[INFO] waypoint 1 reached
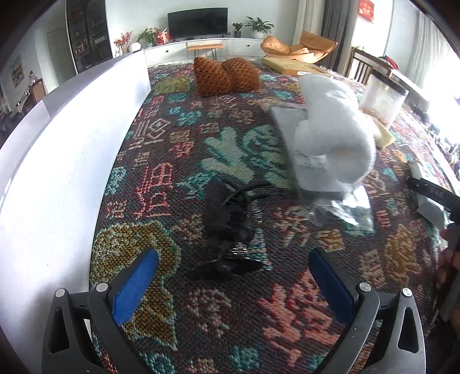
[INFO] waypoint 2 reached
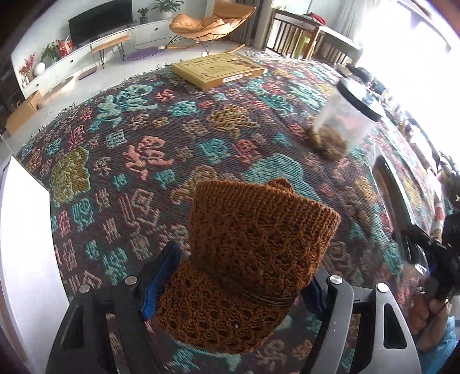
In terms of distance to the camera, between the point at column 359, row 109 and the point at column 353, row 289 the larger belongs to the point at column 359, row 109.
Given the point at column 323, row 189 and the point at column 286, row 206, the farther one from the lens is the point at column 323, row 189.
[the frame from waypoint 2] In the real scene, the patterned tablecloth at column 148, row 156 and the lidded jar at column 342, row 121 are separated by 27 centimeters, point to point.
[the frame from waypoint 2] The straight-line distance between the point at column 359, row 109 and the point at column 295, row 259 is 23 centimeters.
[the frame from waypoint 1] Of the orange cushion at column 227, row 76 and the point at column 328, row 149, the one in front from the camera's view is the point at column 328, row 149.
